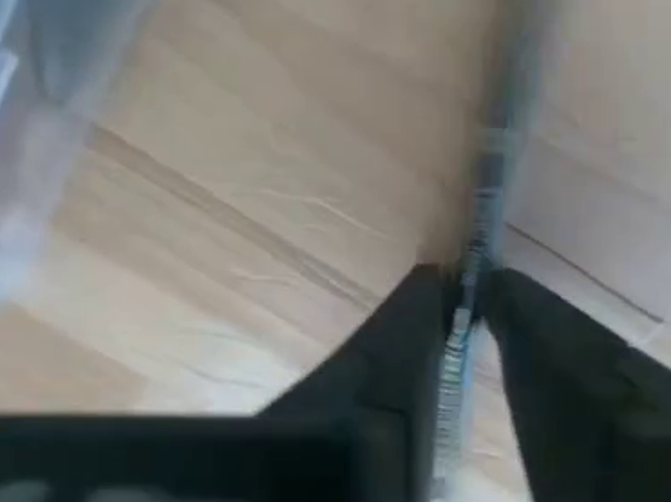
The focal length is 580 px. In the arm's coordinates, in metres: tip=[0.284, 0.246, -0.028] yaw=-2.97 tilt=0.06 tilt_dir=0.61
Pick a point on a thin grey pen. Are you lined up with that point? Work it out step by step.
Thin grey pen: at (469, 275)
Spot straight below the gripper: (472, 291)
Offset right in the picture ≈ -0.001 m
Offset up in the picture ≈ 0.011 m
Picture right, in the arm's axes = (cos(yaw), sin(yaw)) = (cos(-2.97), sin(-2.97)) = (-0.985, -0.171)
Picture up, in the arm's axes = (-sin(yaw), cos(yaw)) = (0.171, -0.985)
Move = offset right · picture right + offset up · picture up = -0.001 · (-0.985, -0.171) + 0.011 · (0.171, -0.985) = (0.003, -0.011) m
Target = tip + move = (0.284, 0.246) + (0.003, -0.011) = (0.287, 0.235) m
Distance to move = √(0.003² + (-0.011)²) = 0.011 m
Lined up (within 0.02 m)? 0.011 < 0.02, so yes
